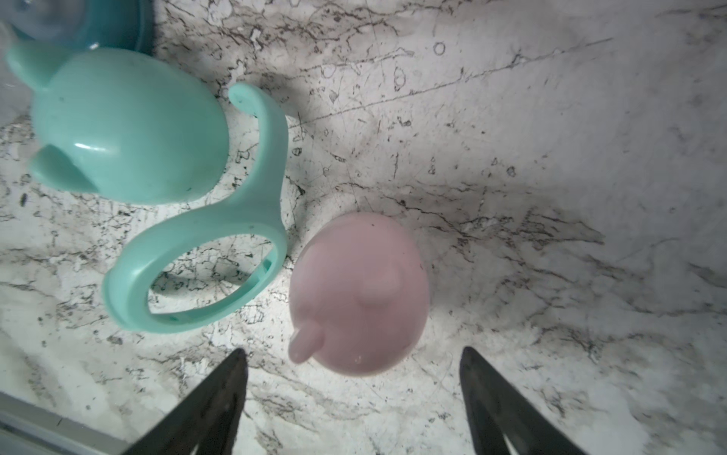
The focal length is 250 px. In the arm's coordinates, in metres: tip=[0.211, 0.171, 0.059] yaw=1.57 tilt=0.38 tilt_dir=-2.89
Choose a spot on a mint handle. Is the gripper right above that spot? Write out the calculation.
Mint handle: at (219, 256)
Where the gripper would land: (355, 366)
Offset right in the picture ≈ -0.087 m
Offset up in the picture ≈ 0.025 m
Picture right, in the arm's axes = (cos(yaw), sin(yaw)) = (cos(1.57), sin(1.57)) = (0.001, 1.000)
Picture up, in the arm's axes = (-sin(yaw), cos(yaw)) = (-1.000, 0.001)
Move = offset right × picture right + offset up × picture up = -0.087 × (0.001, 1.000) + 0.025 × (-1.000, 0.001) = (-0.025, -0.087) m
Target = tip + move = (0.211, 0.171) + (-0.025, -0.087) = (0.186, 0.084) m
Length of the move = √((-0.025)² + (-0.087)²) = 0.091 m
Lined up (within 0.02 m)? 0.091 ≥ 0.02, so no
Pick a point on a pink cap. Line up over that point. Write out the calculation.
Pink cap: at (360, 295)
Where the gripper would land: (355, 366)
Offset right in the picture ≈ 0.001 m
Offset up in the picture ≈ 0.026 m
Picture right, in the arm's axes = (cos(yaw), sin(yaw)) = (cos(1.57), sin(1.57)) = (0.001, 1.000)
Picture up, in the arm's axes = (-sin(yaw), cos(yaw)) = (-1.000, 0.001)
Move = offset right × picture right + offset up × picture up = 0.001 × (0.001, 1.000) + 0.026 × (-1.000, 0.001) = (-0.026, 0.001) m
Target = tip + move = (0.211, 0.171) + (-0.026, 0.001) = (0.185, 0.172) m
Length of the move = √((-0.026)² + 0.001²) = 0.026 m
Lined up already (within 0.02 m)? 0.026 ≥ 0.02, so no
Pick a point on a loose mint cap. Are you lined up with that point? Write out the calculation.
Loose mint cap: at (126, 126)
Where the gripper would land: (355, 366)
Offset right in the picture ≈ -0.093 m
Offset up in the picture ≈ 0.084 m
Picture right, in the arm's axes = (cos(yaw), sin(yaw)) = (cos(1.57), sin(1.57)) = (0.001, 1.000)
Picture up, in the arm's axes = (-sin(yaw), cos(yaw)) = (-1.000, 0.001)
Move = offset right × picture right + offset up × picture up = -0.093 × (0.001, 1.000) + 0.084 × (-1.000, 0.001) = (-0.084, -0.093) m
Target = tip + move = (0.211, 0.171) + (-0.084, -0.093) = (0.127, 0.078) m
Length of the move = √((-0.084)² + (-0.093)²) = 0.125 m
Lined up (within 0.02 m)? 0.125 ≥ 0.02, so no
